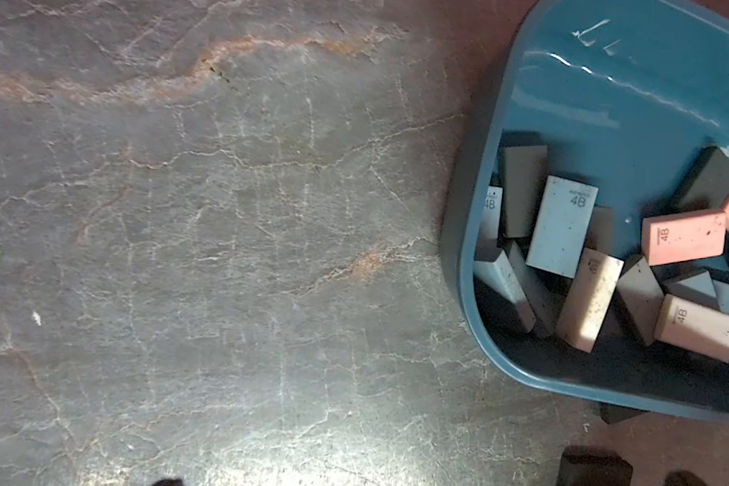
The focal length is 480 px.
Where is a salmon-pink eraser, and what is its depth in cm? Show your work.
Position in the image: (681, 236)
Endpoints: (641, 243), (725, 230)
Size in pixels = √((725 - 641)² + (243 - 230)²) = 85 px
True size ≈ 4.9 cm
Depth = focal length × true size / size in pixels = 480 × 4.9 / 85 = 27.7 cm
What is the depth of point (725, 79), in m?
0.252
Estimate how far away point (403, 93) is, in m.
0.242
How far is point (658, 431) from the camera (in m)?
0.306
